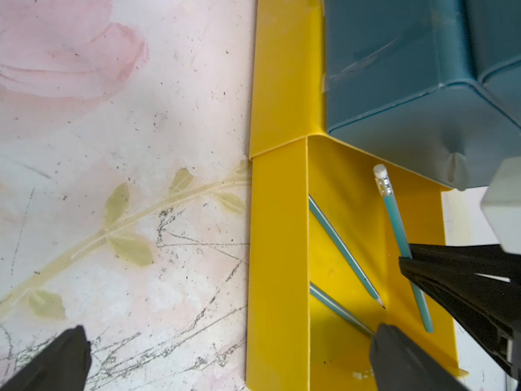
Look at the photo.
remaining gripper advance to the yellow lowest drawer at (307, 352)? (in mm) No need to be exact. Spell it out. Fifty millimetres.
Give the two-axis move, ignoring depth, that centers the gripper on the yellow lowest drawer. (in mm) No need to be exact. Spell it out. Right: forty-four millimetres; down: seventy-seven millimetres.
